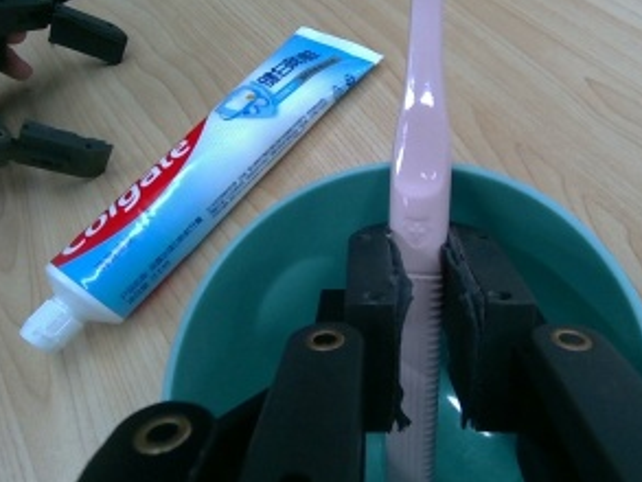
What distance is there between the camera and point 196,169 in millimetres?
219

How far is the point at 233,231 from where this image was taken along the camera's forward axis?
23.3cm

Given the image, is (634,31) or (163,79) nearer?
(634,31)

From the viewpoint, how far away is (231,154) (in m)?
0.224

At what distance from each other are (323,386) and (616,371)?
0.128ft

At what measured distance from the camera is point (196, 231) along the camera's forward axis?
0.218 m

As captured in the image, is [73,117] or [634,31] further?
[73,117]

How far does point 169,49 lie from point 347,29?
0.119 m

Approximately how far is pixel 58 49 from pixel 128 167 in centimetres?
14.4

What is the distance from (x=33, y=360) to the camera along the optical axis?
0.227 m

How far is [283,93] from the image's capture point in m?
0.241

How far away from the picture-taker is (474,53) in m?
0.252

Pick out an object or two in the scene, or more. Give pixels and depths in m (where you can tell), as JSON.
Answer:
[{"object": "cup", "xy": [272, 259], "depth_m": 0.109}, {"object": "pink toothbrush", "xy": [421, 147]}, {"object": "tube", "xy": [200, 189], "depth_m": 0.217}]

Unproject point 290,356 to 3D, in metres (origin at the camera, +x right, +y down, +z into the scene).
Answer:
(-0.004, 0.016, 0.068)

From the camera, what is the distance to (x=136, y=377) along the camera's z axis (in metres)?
0.209

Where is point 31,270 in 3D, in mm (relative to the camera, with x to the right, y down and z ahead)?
(-143, 15, 255)

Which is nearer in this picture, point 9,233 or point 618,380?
point 618,380

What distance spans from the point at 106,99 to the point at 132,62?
1.30 inches
